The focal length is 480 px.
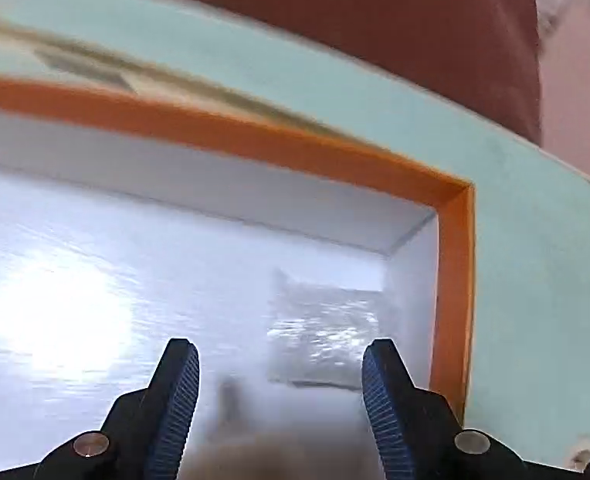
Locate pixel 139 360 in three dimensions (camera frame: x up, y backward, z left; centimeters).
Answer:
(-4.3, -16.1, 5.6)

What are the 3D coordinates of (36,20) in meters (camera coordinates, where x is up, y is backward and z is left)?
(0.113, -0.201, 0.132)

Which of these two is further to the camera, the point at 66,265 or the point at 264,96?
the point at 264,96

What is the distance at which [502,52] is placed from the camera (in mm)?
231

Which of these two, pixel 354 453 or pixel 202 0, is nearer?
pixel 354 453

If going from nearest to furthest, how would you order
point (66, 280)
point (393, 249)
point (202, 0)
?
point (66, 280) < point (393, 249) < point (202, 0)

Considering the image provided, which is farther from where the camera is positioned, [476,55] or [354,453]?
[476,55]

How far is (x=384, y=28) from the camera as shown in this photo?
220 mm

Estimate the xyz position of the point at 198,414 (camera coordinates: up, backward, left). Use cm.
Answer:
(-6.3, -16.0, 3.4)

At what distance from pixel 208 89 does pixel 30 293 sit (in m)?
0.12

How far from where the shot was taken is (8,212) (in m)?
0.17

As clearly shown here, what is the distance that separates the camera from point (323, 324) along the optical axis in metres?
0.18

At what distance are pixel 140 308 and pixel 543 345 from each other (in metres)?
0.18

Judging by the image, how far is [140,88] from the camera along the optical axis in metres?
0.20

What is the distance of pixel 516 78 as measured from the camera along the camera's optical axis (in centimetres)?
23.9

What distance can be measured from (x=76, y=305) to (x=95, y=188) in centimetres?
4.7

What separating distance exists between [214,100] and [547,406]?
8.21 inches

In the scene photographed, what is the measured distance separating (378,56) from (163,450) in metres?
0.21

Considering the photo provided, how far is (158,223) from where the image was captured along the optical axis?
0.18m

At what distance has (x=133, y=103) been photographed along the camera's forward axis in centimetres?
13.5

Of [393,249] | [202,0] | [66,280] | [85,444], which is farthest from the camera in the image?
[202,0]

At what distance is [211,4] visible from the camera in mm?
219
